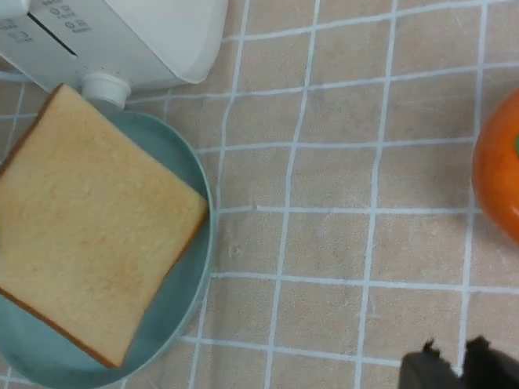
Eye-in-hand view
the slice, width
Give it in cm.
11
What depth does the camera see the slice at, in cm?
40
